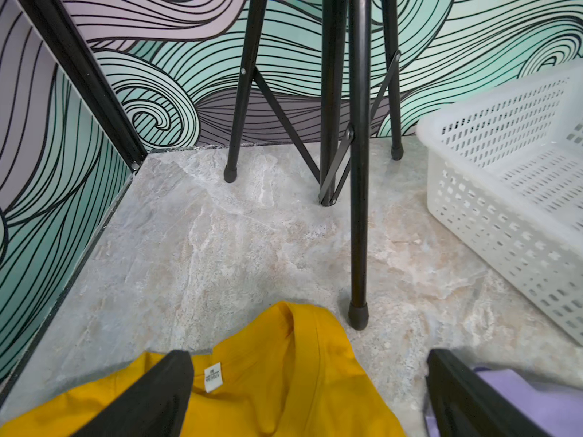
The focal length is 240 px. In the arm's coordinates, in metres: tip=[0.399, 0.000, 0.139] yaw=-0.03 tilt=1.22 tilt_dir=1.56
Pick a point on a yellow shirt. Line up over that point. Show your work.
Yellow shirt: at (266, 378)
Where the gripper would land: (316, 401)
Offset right in the picture ~ -0.038 m
Offset up in the picture ~ 0.015 m
Picture right, in the arm's axes = (cos(yaw), sin(yaw)) = (cos(-0.03), sin(-0.03)) = (1.000, -0.030)
Picture up, in the arm's axes = (-sin(yaw), cos(yaw)) = (0.030, 1.000)
Move = offset right * picture right + offset up * picture up = -0.038 * (1.000, -0.030) + 0.015 * (0.030, 1.000) = (-0.038, 0.016) m
New position = tip + move = (0.399, 0.000) + (-0.038, 0.016) = (0.361, 0.016) m
Distance to move = sqrt((-0.038)**2 + 0.016**2) = 0.041 m
Lined up before the move (within 0.02 m)? 0.041 >= 0.02, so no
